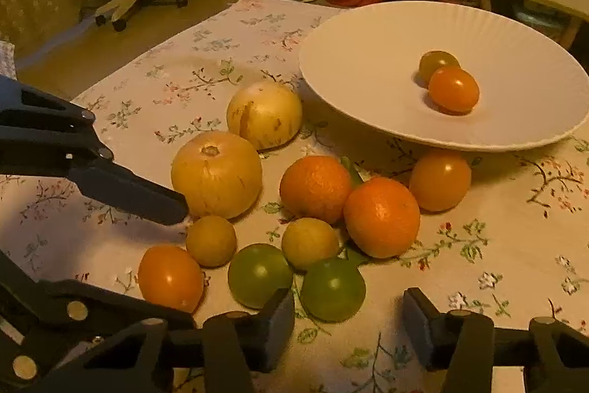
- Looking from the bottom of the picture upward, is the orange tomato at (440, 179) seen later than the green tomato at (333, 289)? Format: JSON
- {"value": "yes"}
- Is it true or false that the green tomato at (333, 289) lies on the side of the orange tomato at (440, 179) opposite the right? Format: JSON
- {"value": "true"}
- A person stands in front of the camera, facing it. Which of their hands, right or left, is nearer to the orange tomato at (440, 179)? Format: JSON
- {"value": "left"}
